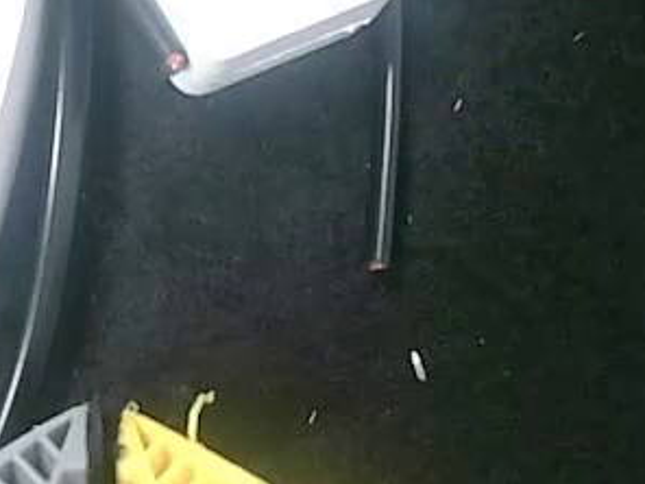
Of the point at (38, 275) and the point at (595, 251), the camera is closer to the point at (38, 275).
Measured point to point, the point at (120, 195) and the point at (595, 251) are 7.7 centimeters apart.
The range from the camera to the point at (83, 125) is 15.0 centimeters.
